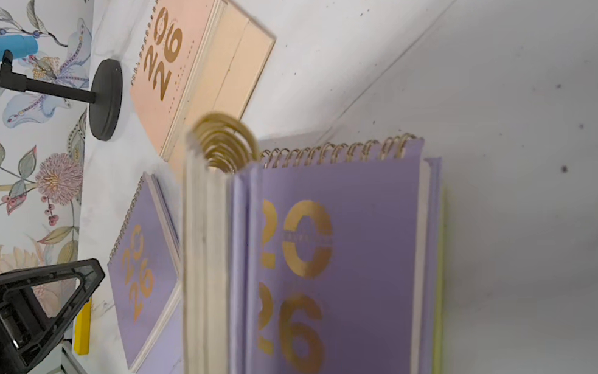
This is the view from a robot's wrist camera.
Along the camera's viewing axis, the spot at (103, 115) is five hundred forty-three millimetres out.
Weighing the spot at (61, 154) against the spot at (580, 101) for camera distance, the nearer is the spot at (580, 101).
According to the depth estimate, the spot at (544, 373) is one hundred sixty-four millimetres from the camera.
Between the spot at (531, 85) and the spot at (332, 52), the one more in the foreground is the spot at (531, 85).
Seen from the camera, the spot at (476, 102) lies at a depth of one hundred ninety millimetres.
